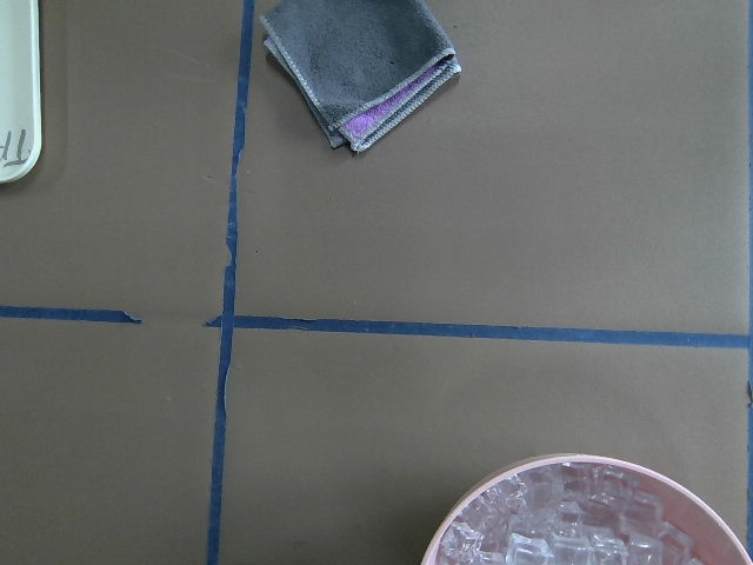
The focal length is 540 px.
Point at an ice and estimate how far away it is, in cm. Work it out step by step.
Pixel: (521, 546)
Opposite edges: (508, 549), (550, 549)
Size in pixels = 550 − 508 = 42 px
Physical size ≈ 2.6 cm
Distance = focal length × physical size / size in pixels = 540 × 2.6 / 42 = 33.4 cm
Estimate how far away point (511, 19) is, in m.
0.432
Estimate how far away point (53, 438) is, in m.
0.453
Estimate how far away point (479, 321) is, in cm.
42.0
